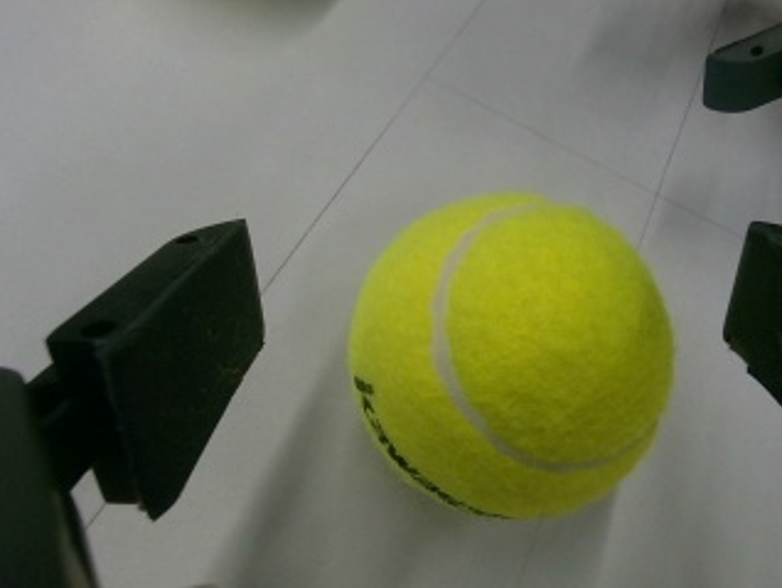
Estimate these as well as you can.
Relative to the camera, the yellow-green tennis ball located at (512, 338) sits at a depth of 83 mm.
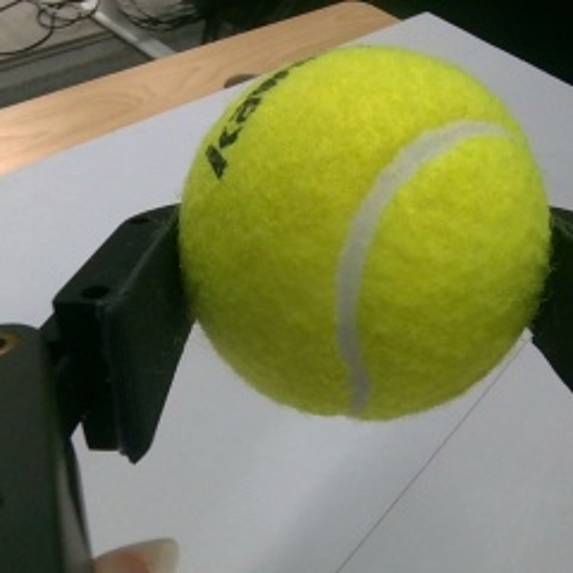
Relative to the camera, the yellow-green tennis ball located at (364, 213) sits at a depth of 77 mm.
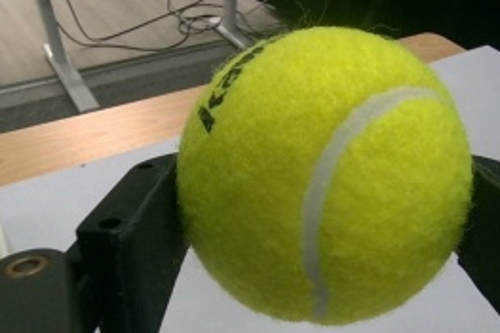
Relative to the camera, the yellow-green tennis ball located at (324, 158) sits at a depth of 78 mm.
